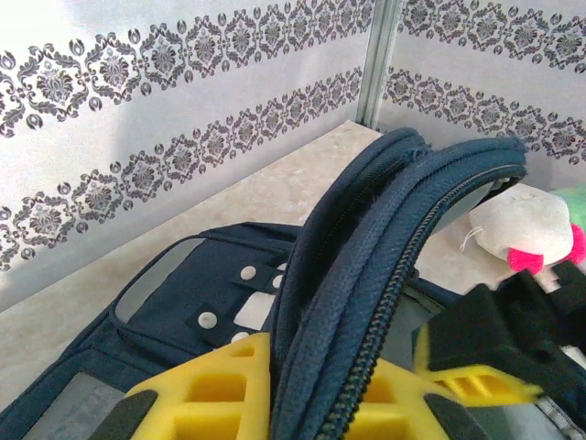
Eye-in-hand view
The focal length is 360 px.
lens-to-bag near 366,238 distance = 0.070 m
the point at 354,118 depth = 0.796 m
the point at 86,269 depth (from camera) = 0.431 m
